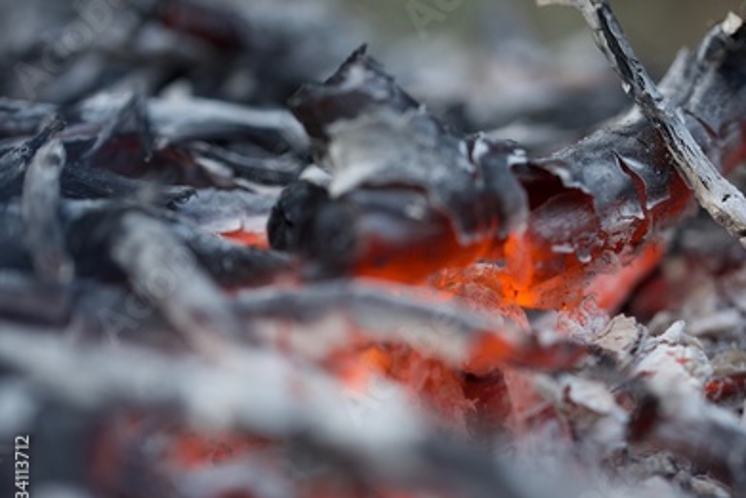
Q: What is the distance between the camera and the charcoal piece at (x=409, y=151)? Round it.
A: Depth: 11 inches.
